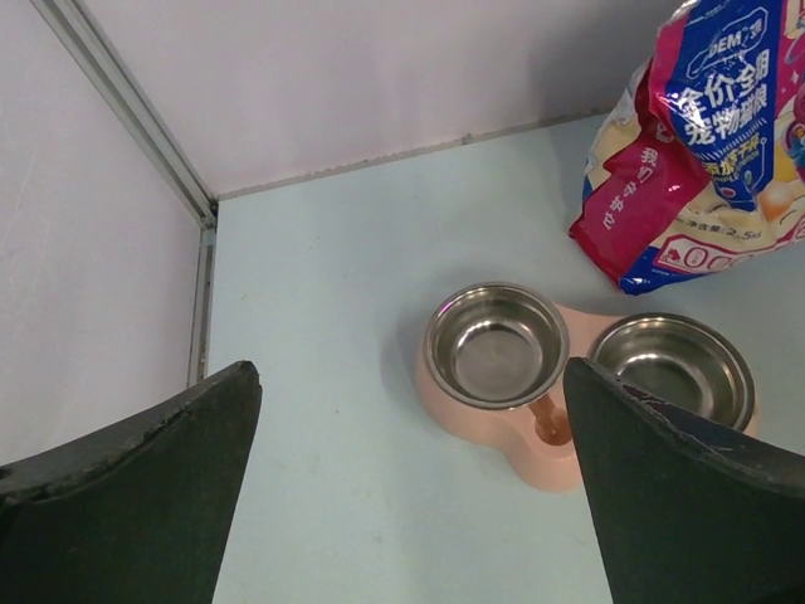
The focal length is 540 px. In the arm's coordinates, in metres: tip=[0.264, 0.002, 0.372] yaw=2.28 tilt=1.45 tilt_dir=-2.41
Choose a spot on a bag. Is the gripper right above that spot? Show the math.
Bag: at (767, 113)
Spot straight below the gripper: (486, 555)
Offset right in the image ≈ 0.253 m
Offset up in the image ≈ 0.287 m
Image right, in the arm's axes = (cos(yaw), sin(yaw)) = (cos(2.28), sin(2.28)) = (-0.651, 0.759)
Image up, in the arm's axes = (-sin(yaw), cos(yaw)) = (-0.759, -0.651)
Move = offset right × image right + offset up × image up = 0.253 × (-0.651, 0.759) + 0.287 × (-0.759, -0.651) = (-0.383, 0.005) m
Target = tip + move = (0.264, 0.002) + (-0.383, 0.005) = (-0.119, 0.007) m
Distance to move = √((-0.383)² + 0.005²) = 0.383 m
Lined up (within 0.02 m)? 0.383 ≥ 0.02, so no
